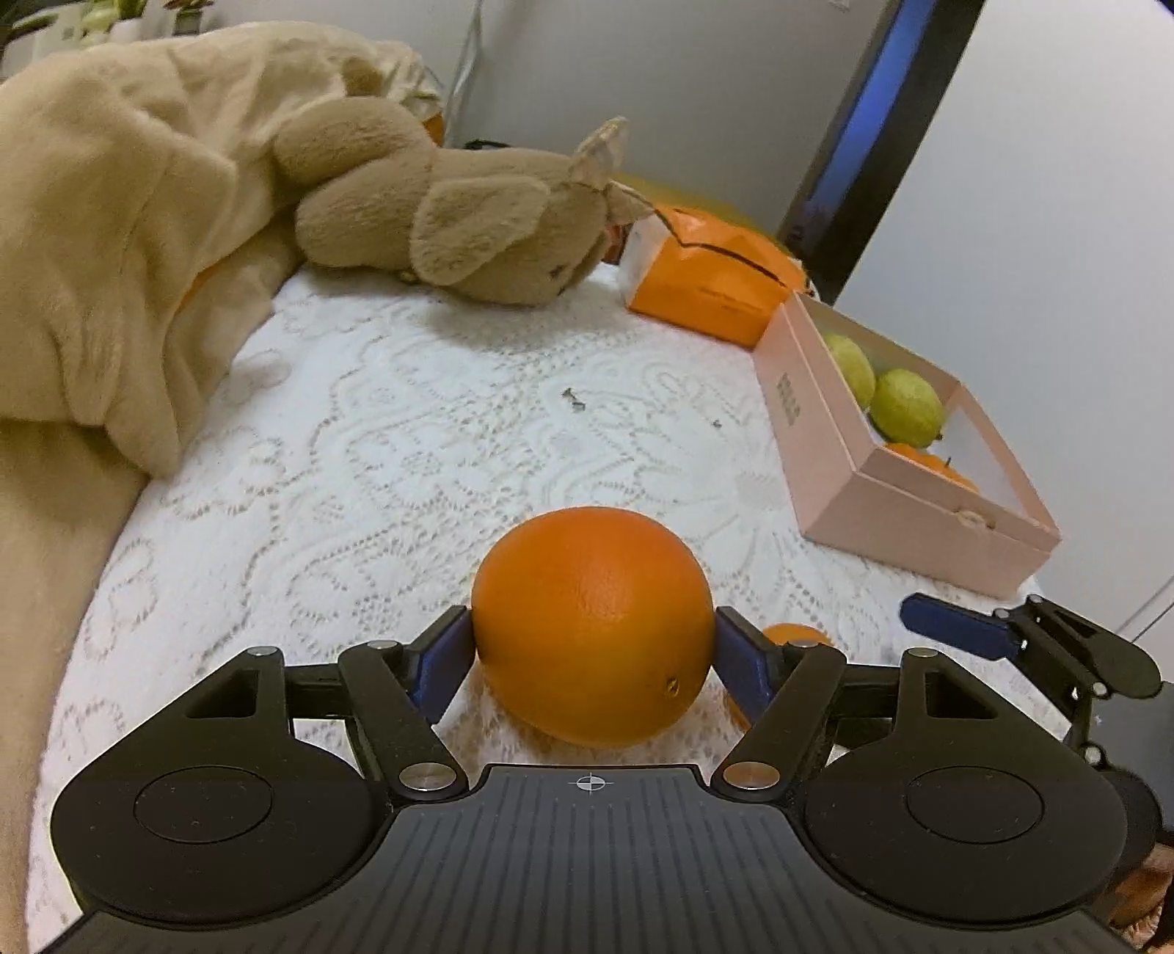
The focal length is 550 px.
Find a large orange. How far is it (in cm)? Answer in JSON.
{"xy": [591, 624], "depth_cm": 11.8}
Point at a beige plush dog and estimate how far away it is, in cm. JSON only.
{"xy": [469, 227], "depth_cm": 26.8}
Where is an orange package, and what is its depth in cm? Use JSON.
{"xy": [704, 279], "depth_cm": 38.5}
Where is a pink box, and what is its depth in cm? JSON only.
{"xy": [829, 456], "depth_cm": 27.1}
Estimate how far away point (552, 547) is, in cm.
12.9
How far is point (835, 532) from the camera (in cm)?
27.2
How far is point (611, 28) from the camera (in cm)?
128.6
